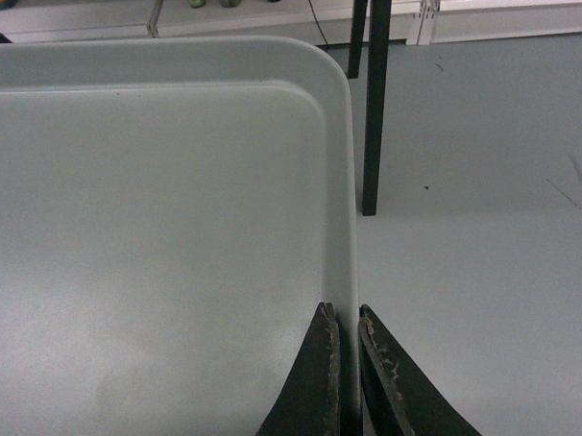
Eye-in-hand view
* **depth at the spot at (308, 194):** 0.128 m
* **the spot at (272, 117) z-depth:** 0.146 m
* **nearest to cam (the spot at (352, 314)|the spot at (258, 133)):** The spot at (352, 314)
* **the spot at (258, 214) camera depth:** 0.125 m
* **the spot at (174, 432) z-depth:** 0.094 m
